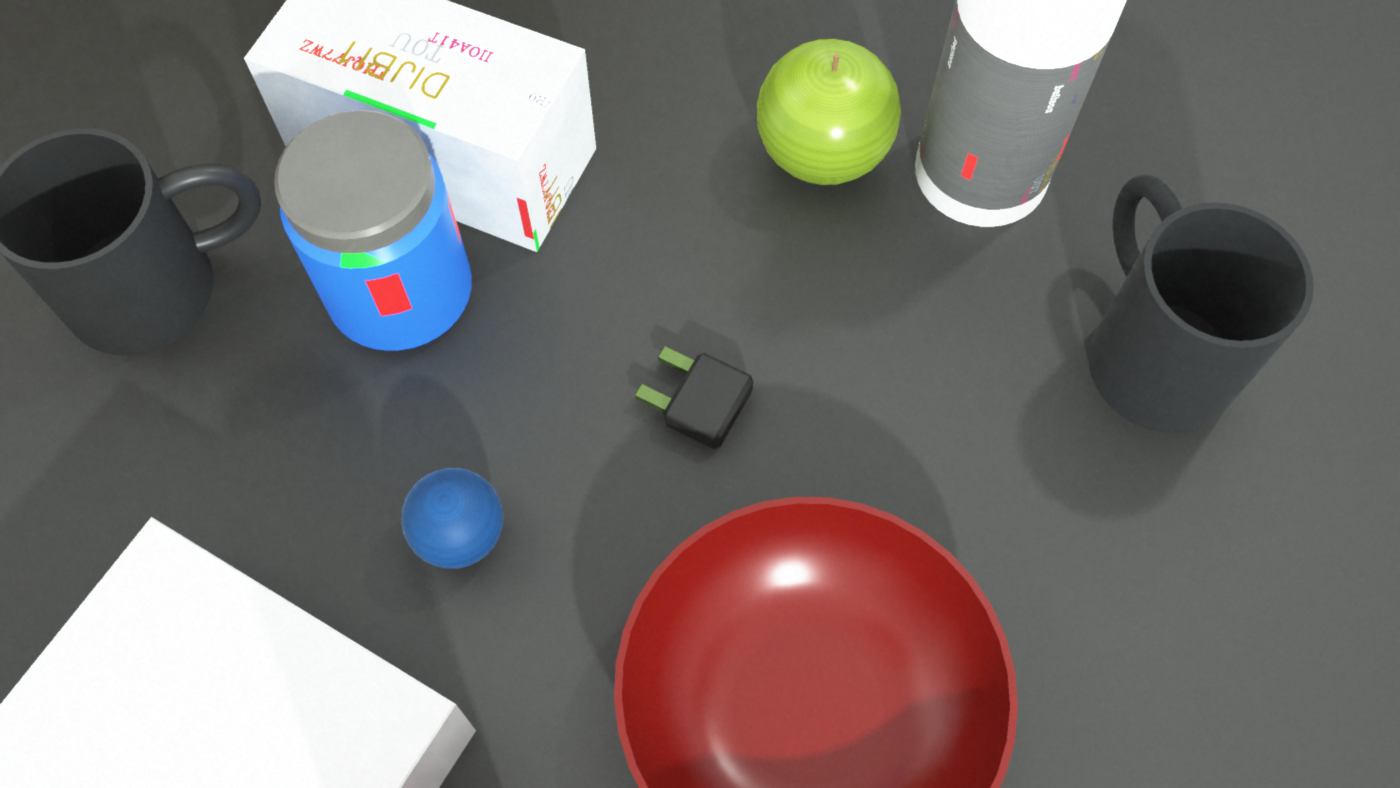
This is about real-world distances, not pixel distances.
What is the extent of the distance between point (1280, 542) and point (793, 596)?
218 millimetres

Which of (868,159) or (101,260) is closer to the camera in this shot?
(101,260)

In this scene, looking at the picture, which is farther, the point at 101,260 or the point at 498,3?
the point at 498,3

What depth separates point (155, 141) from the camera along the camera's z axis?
0.676m

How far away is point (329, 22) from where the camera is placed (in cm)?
61.0

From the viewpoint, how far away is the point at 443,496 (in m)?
0.548

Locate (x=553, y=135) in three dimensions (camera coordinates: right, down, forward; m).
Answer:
(-0.067, -0.118, 0.608)

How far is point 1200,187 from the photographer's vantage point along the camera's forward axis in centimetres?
66.5

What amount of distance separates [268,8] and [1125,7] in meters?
0.461

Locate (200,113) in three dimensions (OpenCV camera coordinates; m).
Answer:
(-0.257, -0.144, 0.683)

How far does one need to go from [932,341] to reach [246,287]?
330 millimetres

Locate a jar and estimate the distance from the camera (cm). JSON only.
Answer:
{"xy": [374, 228], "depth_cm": 53.6}

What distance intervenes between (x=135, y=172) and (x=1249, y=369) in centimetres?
49.6

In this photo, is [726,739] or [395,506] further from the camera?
[395,506]

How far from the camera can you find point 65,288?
1.859 ft

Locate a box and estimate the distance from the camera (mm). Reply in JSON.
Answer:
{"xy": [450, 90], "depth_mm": 594}

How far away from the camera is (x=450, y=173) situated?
0.615m

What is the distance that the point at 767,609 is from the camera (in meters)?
0.566

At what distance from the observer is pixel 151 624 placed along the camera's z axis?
51.5cm
